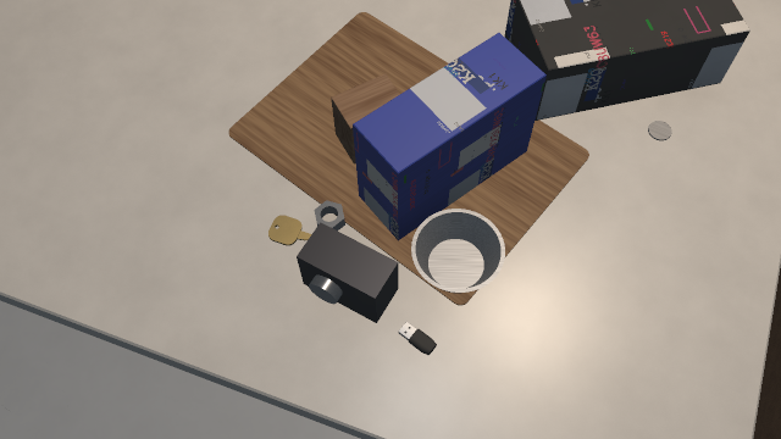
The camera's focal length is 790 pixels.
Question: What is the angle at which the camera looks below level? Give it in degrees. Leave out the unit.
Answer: 61

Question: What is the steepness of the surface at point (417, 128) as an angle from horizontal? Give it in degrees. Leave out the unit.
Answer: 0

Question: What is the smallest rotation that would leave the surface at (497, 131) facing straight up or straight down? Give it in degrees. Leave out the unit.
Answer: 90

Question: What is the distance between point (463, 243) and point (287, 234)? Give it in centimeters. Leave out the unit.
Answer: 16.2

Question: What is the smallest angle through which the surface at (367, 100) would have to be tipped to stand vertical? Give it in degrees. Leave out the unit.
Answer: 90

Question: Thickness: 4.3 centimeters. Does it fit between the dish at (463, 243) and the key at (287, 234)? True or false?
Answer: True

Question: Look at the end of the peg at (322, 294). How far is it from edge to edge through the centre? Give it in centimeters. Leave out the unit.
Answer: 2.8

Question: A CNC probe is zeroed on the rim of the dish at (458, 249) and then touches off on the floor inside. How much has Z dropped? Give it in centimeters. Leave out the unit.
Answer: 2.9

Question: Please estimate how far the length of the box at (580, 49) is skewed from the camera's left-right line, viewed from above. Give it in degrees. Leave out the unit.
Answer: 13

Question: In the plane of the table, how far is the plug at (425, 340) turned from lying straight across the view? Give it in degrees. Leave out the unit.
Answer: 39

